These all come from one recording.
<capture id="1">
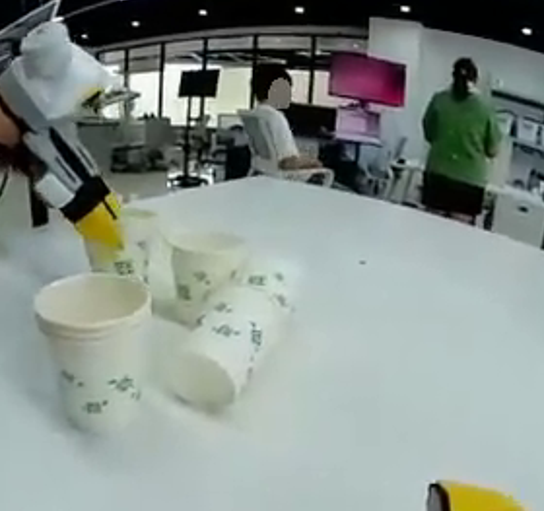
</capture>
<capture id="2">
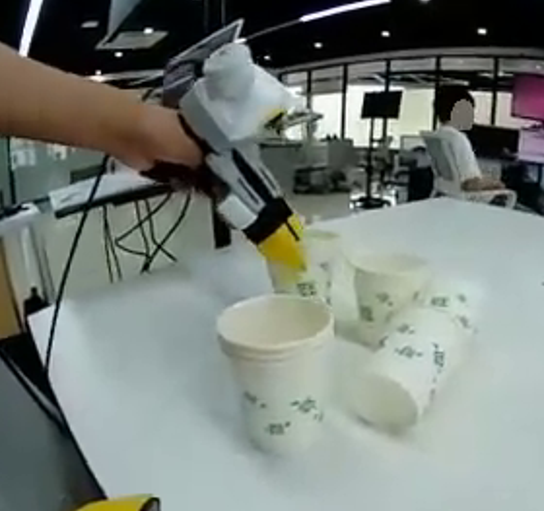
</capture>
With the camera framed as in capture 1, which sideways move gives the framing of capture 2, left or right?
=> Left.
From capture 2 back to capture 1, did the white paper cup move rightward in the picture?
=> No.
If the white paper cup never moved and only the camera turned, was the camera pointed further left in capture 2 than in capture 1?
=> Yes.
